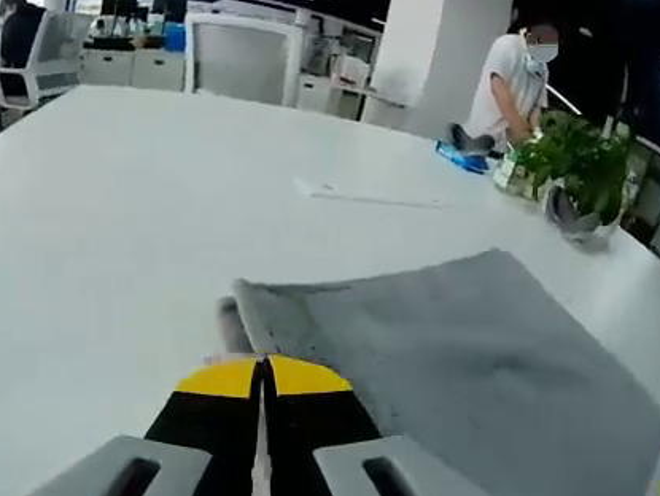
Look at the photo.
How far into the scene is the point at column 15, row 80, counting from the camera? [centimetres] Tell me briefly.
Somewhere near 107.8 centimetres.
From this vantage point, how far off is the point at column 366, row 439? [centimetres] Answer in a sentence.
I'd estimate 7.1 centimetres.
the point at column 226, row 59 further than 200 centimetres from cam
No
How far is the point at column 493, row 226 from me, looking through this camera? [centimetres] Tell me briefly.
Close to 53.8 centimetres.
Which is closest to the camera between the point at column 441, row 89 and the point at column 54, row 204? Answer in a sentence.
It looks like the point at column 54, row 204 is nearer.
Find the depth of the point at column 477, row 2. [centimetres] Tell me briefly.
Around 262.9 centimetres.
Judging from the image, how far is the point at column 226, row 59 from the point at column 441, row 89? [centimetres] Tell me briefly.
267.6 centimetres or so.
